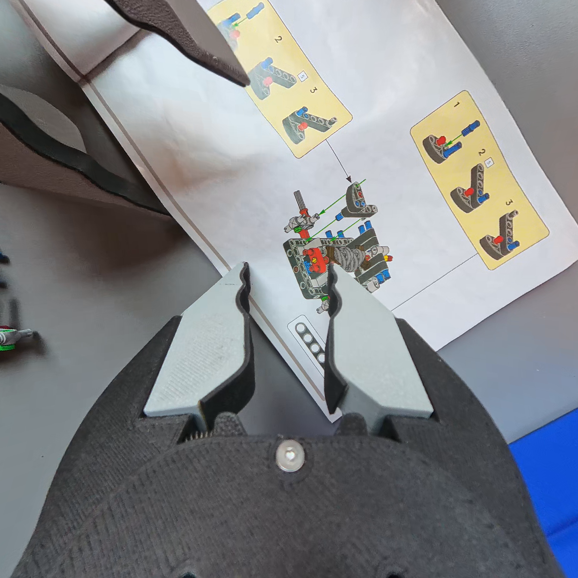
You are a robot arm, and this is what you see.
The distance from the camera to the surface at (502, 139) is 147 mm.
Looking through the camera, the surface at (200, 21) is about 84 mm away.
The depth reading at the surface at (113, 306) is 159 mm.
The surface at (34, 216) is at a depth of 154 mm.
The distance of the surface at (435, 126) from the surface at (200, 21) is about 135 mm.
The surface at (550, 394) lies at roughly 164 mm from the camera.
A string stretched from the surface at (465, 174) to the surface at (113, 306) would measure 238 mm.
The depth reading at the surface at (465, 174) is 149 mm.
